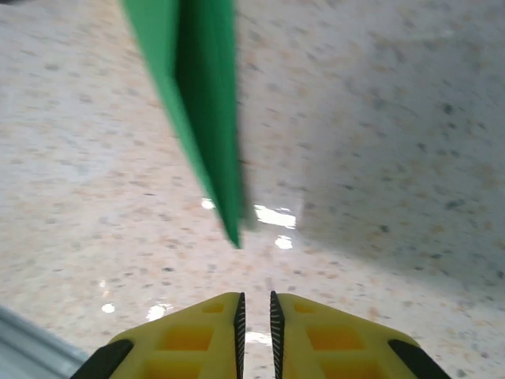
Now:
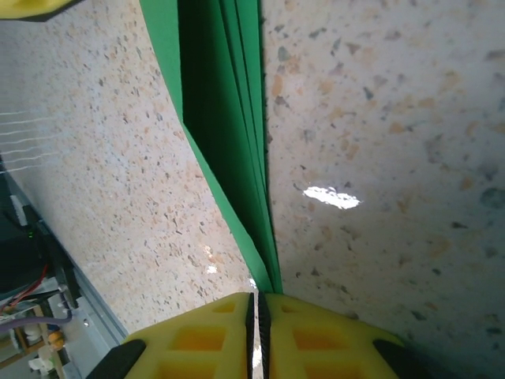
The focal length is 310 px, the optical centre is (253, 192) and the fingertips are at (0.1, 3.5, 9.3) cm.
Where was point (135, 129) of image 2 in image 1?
[100, 107]
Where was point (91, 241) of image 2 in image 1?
[10, 248]
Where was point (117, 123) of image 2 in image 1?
[73, 105]
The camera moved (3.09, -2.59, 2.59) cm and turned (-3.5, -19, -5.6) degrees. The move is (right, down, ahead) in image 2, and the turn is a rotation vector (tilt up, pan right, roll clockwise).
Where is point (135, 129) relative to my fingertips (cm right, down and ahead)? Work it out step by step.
In image 1: (100, 107)
Lens distortion: small
Corrected for the turn = (100, 107) rotated by (3.5, 19, 5.6) degrees = (221, 86)
Shift in x = 221 − 135 = 86 px
Pixels from centre = 221 − 253 = -32 px
Depth = (focal length × move right − pixels from centre × move ahead) ÷ shift = (310 × 3.09 − (-32) × 2.59) ÷ 86 = (957.9 − (-82.88)) ÷ 86 = 1040.78 ÷ 86 = 12.1 cm
Right of the camera = (x − centre x) × depth ÷ focal length = (135 − 253) × 12.1 ÷ 310 = -4.6 cm
Down from the camera = (y − centre y) × depth ÷ focal length = (129 − 192) × 12.1 ÷ 310 = -2.5 cm
Offset = (right, down, depth) − fingertips = (-4.6, -2.5, 12.1) − (0.1, 3.5, 9.3) = (-4.7, -6.0, 2.8) cm
Between the fingers? no
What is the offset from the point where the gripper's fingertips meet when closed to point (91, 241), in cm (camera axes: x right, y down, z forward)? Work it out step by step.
In image 1: (10, 248)
Lens distortion: small
Corrected for the turn = (10, 248) rotated by (3.5, 19, 5.6) degrees = (144, 206)
Shift in x = 144 − 91 = 53 px
Pixels from centre = 144 − 253 = -109 px
Depth = (focal length × move right − pixels from centre × move ahead) ÷ shift = (310 × 3.09 − (-109) × 2.59) ÷ 53 = (957.9 − (-282.31)) ÷ 53 = 1240.21 ÷ 53 = 23.4 cm
Right of the camera = (x − centre x) × depth ÷ focal length = (91 − 253) × 23.4 ÷ 310 = -12.2 cm
Down from the camera = (y − centre y) × depth ÷ focal length = (241 − 192) × 23.4 ÷ 310 = 3.7 cm
Offset = (right, down, depth) − fingertips = (-12.2, 3.7, 23.4) − (0.1, 3.5, 9.3) = (-12.3, 0.2, 14.1) cm
Between the fingers? no
